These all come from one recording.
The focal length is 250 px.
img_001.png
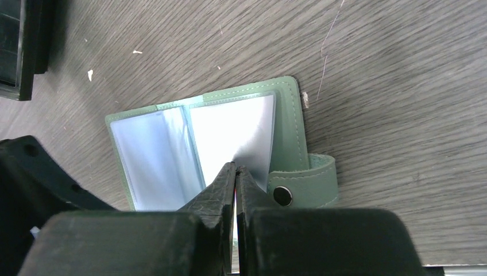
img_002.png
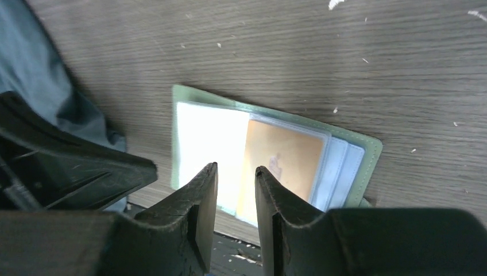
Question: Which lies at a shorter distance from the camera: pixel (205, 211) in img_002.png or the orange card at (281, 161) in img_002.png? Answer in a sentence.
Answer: Pixel (205, 211) in img_002.png is in front.

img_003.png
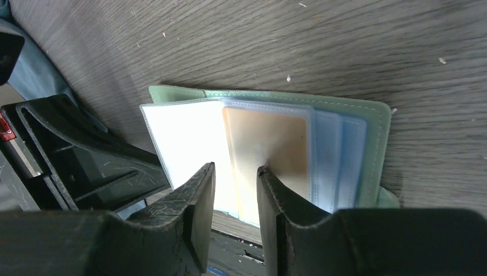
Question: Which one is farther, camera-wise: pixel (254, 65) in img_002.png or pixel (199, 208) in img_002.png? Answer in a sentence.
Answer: Pixel (254, 65) in img_002.png is further.

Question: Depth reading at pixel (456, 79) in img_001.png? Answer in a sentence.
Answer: The camera is 9.4 cm from pixel (456, 79) in img_001.png.

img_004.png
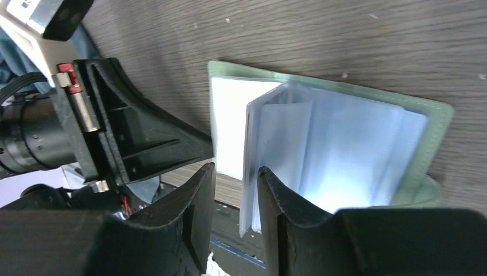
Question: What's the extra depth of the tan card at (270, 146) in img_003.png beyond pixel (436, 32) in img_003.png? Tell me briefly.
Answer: Approximately 6.1 cm.

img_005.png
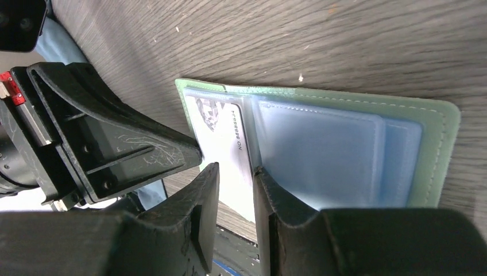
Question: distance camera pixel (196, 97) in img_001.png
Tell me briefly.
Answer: Approximately 15.8 cm.

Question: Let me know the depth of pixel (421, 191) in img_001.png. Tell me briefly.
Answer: 10.9 cm or so.

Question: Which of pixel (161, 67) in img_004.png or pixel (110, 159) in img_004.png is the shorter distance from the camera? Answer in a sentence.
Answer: Pixel (110, 159) in img_004.png sits closer.

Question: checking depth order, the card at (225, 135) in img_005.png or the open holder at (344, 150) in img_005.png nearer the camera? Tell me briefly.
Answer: The open holder, by the look of it.

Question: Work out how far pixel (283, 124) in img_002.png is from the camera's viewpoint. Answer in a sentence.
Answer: I'd estimate 17.0 cm.

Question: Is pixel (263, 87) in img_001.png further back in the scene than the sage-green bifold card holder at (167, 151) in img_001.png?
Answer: No

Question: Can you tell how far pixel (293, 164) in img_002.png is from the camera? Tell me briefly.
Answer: Roughly 17.2 cm.

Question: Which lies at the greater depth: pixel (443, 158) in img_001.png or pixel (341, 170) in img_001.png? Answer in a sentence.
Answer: Pixel (341, 170) in img_001.png, it's more distant.

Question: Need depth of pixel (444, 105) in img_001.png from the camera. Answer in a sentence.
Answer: Pixel (444, 105) in img_001.png sits about 9.8 cm away.

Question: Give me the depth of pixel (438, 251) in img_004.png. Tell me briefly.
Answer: 3.1 cm or so.

